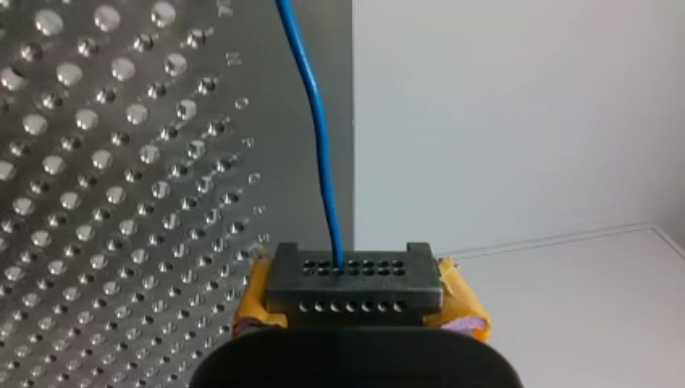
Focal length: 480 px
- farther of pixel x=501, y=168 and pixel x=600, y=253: pixel x=600, y=253
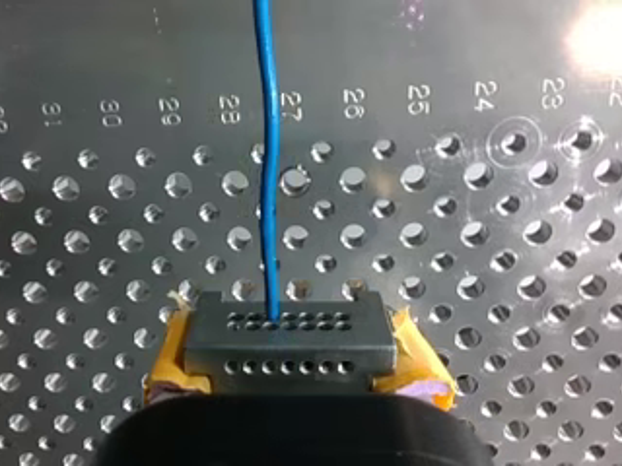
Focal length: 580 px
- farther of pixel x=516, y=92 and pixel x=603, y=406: pixel x=603, y=406
